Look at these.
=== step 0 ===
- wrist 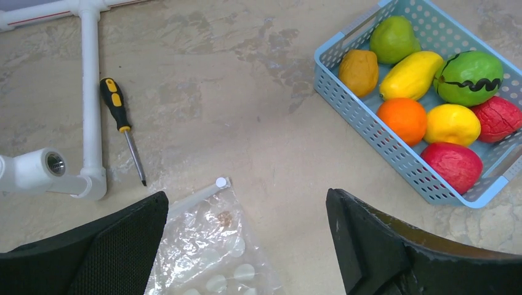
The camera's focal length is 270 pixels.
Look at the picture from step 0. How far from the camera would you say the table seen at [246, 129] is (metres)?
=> 0.44 m
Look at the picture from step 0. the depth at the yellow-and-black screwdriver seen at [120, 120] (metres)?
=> 0.43 m
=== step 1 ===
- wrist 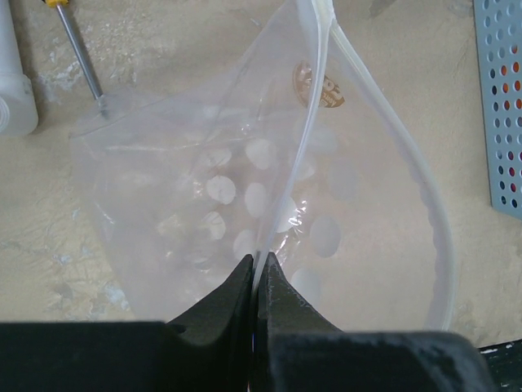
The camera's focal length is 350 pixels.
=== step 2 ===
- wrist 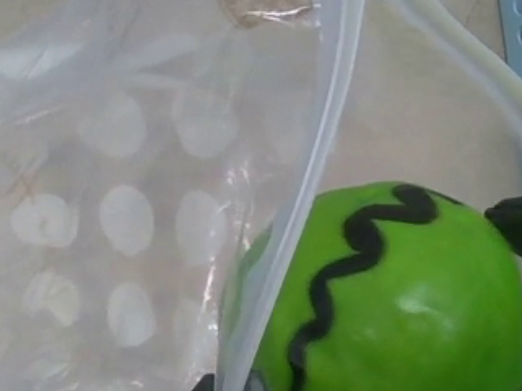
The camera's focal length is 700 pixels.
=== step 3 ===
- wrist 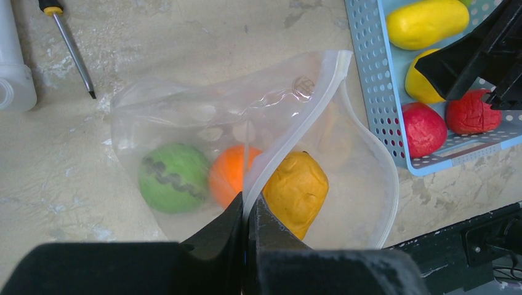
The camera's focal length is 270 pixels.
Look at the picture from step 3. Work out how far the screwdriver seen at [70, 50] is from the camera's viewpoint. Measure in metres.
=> 0.31 m
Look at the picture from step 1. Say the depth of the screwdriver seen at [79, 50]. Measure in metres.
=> 0.31 m
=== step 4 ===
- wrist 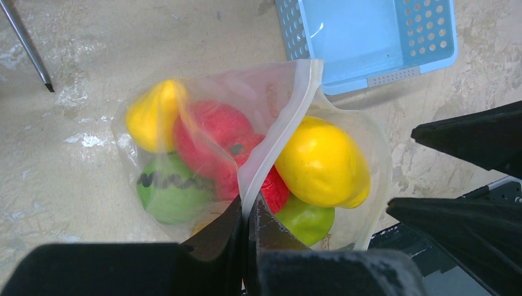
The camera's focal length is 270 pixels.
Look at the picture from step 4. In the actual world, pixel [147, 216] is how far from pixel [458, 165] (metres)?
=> 0.52 m
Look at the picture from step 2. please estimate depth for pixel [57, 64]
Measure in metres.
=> 0.33 m
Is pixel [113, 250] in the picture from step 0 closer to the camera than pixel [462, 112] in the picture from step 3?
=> yes
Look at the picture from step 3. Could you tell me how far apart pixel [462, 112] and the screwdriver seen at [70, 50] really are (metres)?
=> 0.53 m
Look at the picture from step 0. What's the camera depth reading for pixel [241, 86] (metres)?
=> 0.46 m
